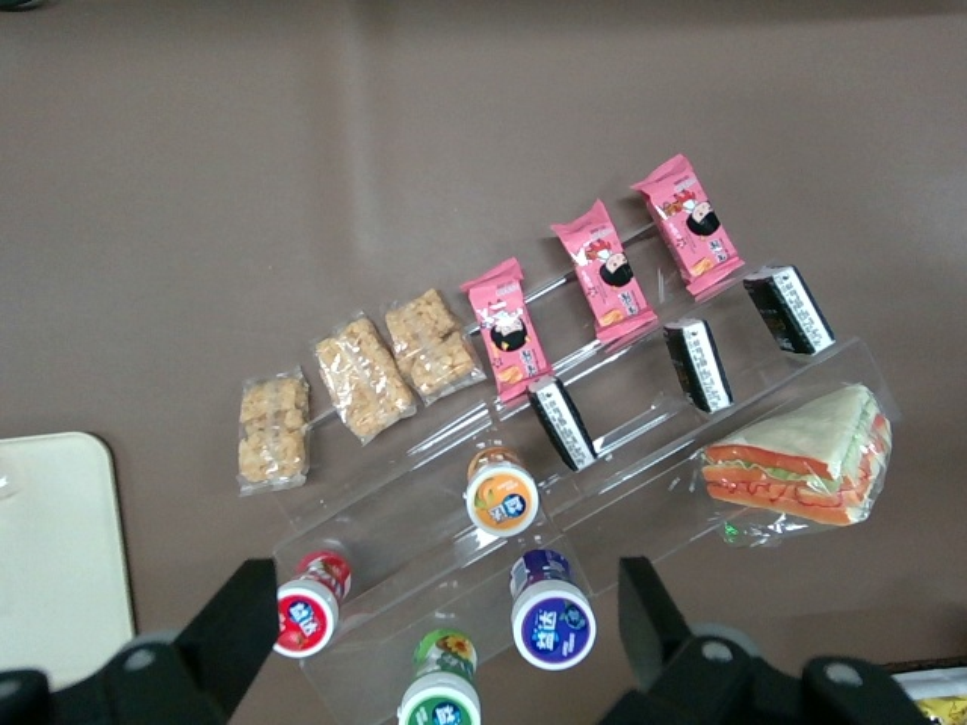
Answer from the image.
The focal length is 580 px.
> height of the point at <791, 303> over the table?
14.0 centimetres
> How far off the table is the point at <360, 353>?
3.0 centimetres
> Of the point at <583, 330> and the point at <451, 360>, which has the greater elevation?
the point at <451, 360>
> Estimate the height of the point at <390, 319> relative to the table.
1.9 centimetres
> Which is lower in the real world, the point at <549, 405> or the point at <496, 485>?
the point at <549, 405>
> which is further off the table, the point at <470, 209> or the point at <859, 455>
the point at <859, 455>
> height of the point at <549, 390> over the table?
14.4 centimetres
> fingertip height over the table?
45.3 centimetres
